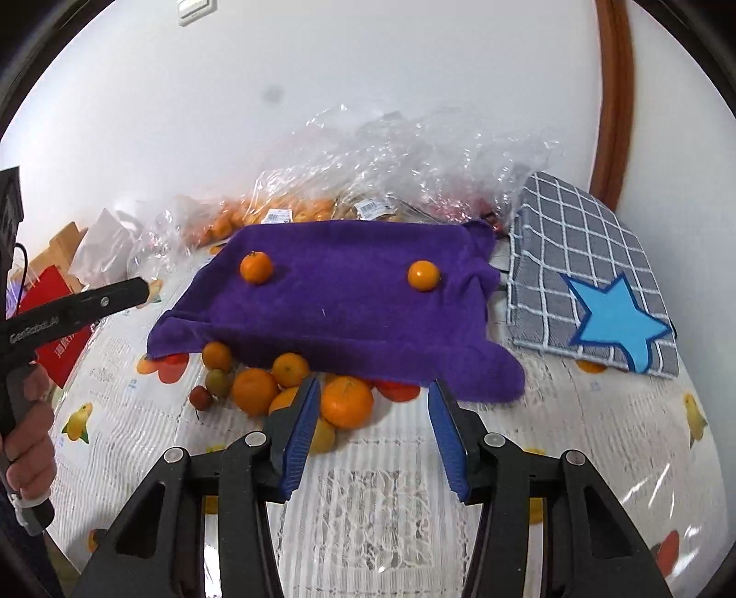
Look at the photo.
Depth to the spot at pixel [250, 317], please.
1: 13.8 centimetres
2: 29.8 centimetres
2
How far away from the viewer does the spot at pixel [189, 491] sit?
1: 2.6 centimetres
2: 5.6 centimetres
3: 1.2 centimetres
2
At what distance from the camera does the spot at pixel [300, 455] appear?
1: 8.1 centimetres
2: 14.9 centimetres
3: 50.5 centimetres
4: 27.4 centimetres
1
I want to know how far the spot at pixel [439, 370] is from the camera.
1: 21.2 centimetres
2: 12.9 centimetres
1
How far away does the spot at pixel [339, 267] sit from the point where this was shot?
1: 61.4 centimetres
2: 186.8 centimetres
3: 107.1 centimetres
4: 35.2 centimetres
4
I want to know how far the spot at pixel [576, 244] is from the camera.
1: 17.8 centimetres
2: 30.4 centimetres
2
